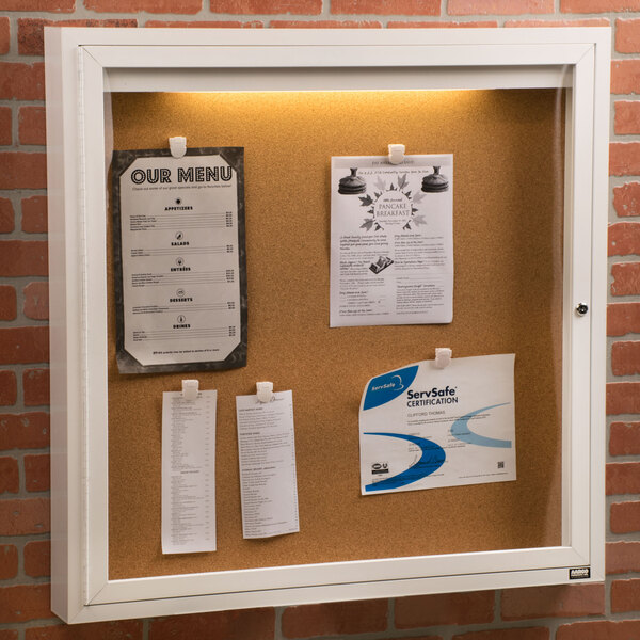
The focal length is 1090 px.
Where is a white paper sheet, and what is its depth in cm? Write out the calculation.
Location: (392, 240)
Opposite edges: (387, 159), (389, 323)
Size in the image = √((389 - 387)² + (323 - 159)²) = 164 px
Actual size ≈ 27.1 cm
Depth = focal length · actual size / size in the image = 1090 · 27.1 / 164 = 180.1 cm
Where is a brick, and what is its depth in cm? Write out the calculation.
Location: (37, 31)
Opposite edges: (18, 38), (134, 18)
Size in the image = √((134 - 18)² + (38 - 18)²) = 118 px
Actual size ≈ 19.0 cm
Depth = focal length · actual size / size in the image = 1090 · 19.0 / 118 = 175.5 cm
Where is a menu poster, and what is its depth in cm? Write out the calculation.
Location: (178, 260)
Opposite edges: (178, 158), (180, 369)
Size in the image = √((180 - 178)² + (369 - 158)²) = 211 px
Actual size ≈ 34.0 cm
Depth = focal length · actual size / size in the image = 1090 · 34.0 / 211 = 175.6 cm
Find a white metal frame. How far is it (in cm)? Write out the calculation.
Location: (88, 288)
Opposite edges: (70, 621), (489, 32)
Size in the image = √((489 - 70)² + (621 - 32)²) = 723 px
Actual size ≈ 116.0 cm
Depth = focal length · actual size / size in the image = 1090 · 116.0 / 723 = 174.9 cm
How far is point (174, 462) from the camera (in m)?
1.777
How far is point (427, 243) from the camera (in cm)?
180.6
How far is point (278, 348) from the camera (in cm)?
180.0
